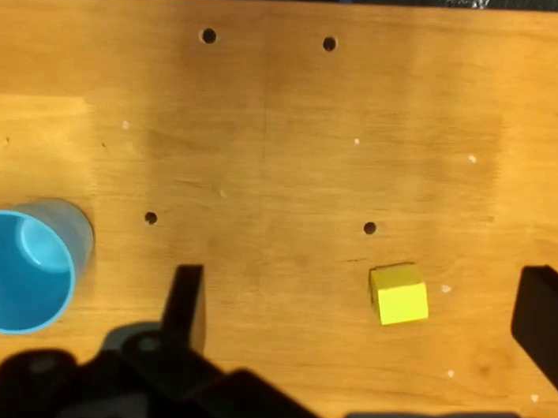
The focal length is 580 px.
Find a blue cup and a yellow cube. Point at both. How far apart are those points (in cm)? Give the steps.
Blue cup: at (18, 249), depth ≈ 43.2 cm
Yellow cube: at (397, 281), depth ≈ 41.4 cm
Offset in the image plane ≈ 27.9 cm
Depth offset = 43.2 − 41.4 = 1.8 cm
Total distance = √(offset in the image plane² + depth offset²) = √(27.9² + 1.8²) = 28.0 cm
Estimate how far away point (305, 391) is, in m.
0.46
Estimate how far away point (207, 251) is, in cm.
42.7
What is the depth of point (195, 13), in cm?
38.9
